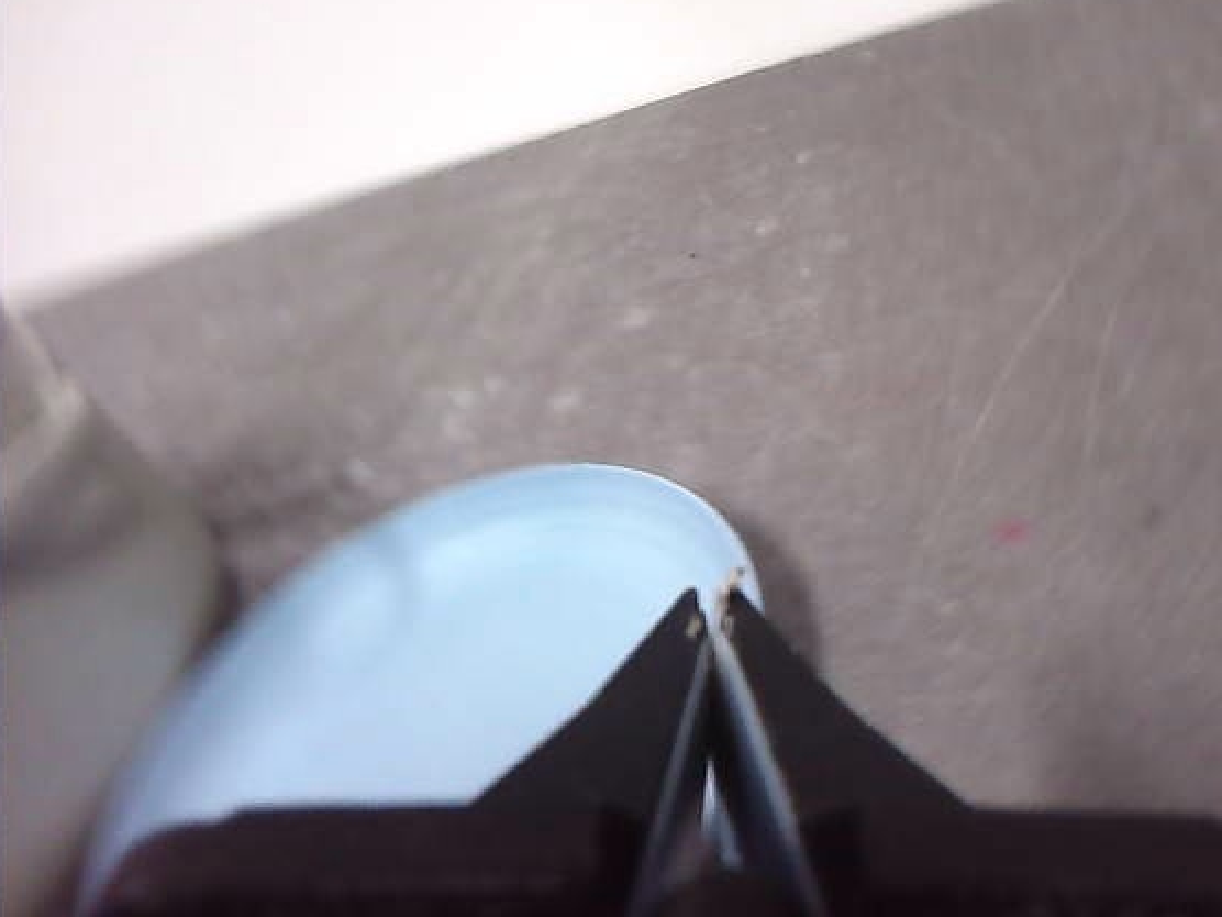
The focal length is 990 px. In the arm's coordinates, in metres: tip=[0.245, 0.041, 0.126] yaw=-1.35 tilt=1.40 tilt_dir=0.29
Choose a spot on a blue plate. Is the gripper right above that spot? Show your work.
Blue plate: at (403, 669)
Where the gripper would land: below the picture
Gap right in the picture ≈ -0.148 m
Gap up in the picture ≈ 0.138 m
Picture right, in the arm's axes = (cos(yaw), sin(yaw)) = (cos(-1.35), sin(-1.35)) = (0.219, -0.976)
Picture up, in the arm's axes = (-sin(yaw), cos(yaw)) = (0.976, 0.219)
Move = gap right · picture right + gap up · picture up = -0.148 · (0.219, -0.976) + 0.138 · (0.976, 0.219) = (0.102, 0.175) m
Goal = tip + move = (0.245, 0.041) + (0.102, 0.175) = (0.347, 0.216) m
Distance to move = √(0.102² + 0.175²) = 0.203 m
Lined up (within 0.02 m)? 0.203 ≥ 0.02, so no
